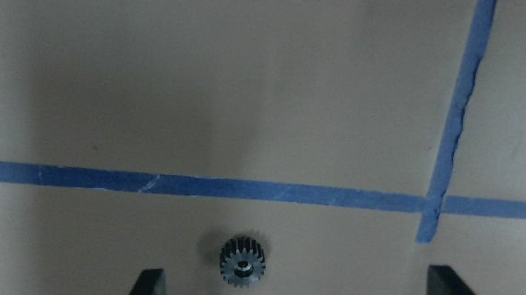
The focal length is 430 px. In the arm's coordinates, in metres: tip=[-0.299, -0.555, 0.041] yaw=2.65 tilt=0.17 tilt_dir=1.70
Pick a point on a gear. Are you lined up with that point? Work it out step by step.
Gear: at (241, 261)
Spot straight below the gripper: (275, 217)
Offset right in the image ~ -0.017 m
Offset up in the image ~ -0.018 m
Image right, in the arm's axes = (cos(yaw), sin(yaw)) = (cos(2.65), sin(2.65)) = (-0.882, 0.472)
Image up, in the arm's axes = (-sin(yaw), cos(yaw)) = (-0.472, -0.882)
Move = offset right * image right + offset up * image up = -0.017 * (-0.882, 0.472) + (-0.018) * (-0.472, -0.882) = (0.023, 0.008) m
New position = tip + move = (-0.299, -0.555) + (0.023, 0.008) = (-0.276, -0.547) m
Distance to move = sqrt(0.023**2 + 0.008**2) = 0.024 m
Lined up (within 0.02 m)? 0.024 >= 0.02, so no
